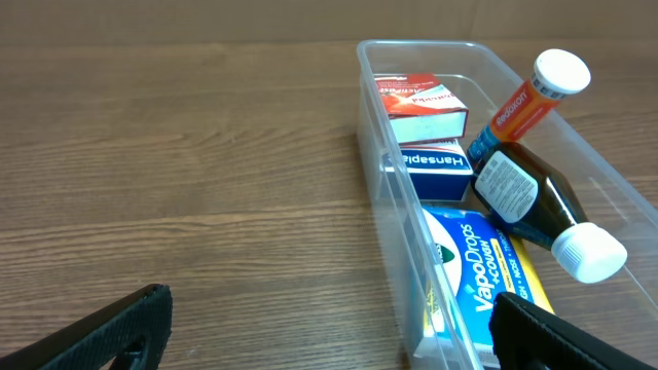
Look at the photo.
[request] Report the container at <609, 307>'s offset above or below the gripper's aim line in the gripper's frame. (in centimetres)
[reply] 11.5 cm down
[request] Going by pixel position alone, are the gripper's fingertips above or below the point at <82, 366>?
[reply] above
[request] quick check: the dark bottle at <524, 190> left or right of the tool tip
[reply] right
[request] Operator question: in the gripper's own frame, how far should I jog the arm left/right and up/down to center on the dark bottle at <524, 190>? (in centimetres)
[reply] 13.1 cm right and 2.8 cm down
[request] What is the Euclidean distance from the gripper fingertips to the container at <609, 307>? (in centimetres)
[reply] 25.8 cm
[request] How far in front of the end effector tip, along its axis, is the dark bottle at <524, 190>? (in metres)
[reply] 0.128 m
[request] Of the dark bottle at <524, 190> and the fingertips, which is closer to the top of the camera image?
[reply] the dark bottle at <524, 190>
